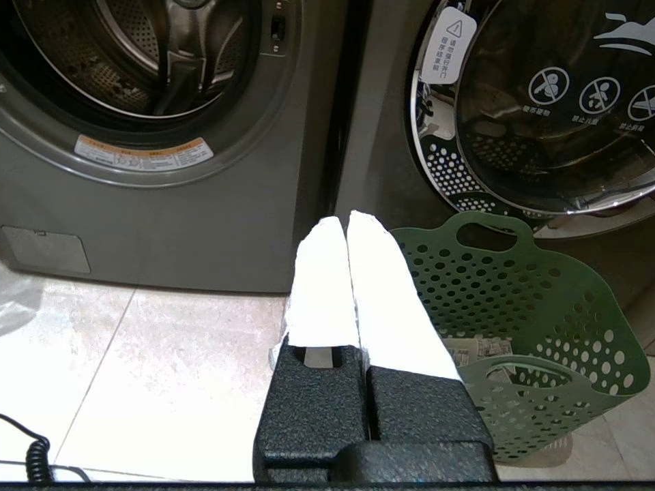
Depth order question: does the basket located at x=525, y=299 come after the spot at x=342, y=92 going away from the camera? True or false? True
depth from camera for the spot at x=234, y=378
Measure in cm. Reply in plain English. The spot at x=234, y=378 lies at roughly 86.4 cm from the camera.
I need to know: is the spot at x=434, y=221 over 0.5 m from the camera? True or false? True
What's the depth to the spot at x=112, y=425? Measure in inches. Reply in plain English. The z-distance from the camera to the spot at x=112, y=425 is 30.1 in.
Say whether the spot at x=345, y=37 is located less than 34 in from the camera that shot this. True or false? True
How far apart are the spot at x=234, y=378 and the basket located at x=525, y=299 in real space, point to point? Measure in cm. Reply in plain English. distance from the spot at x=234, y=378 to the basket located at x=525, y=299 is roughly 58.4 cm
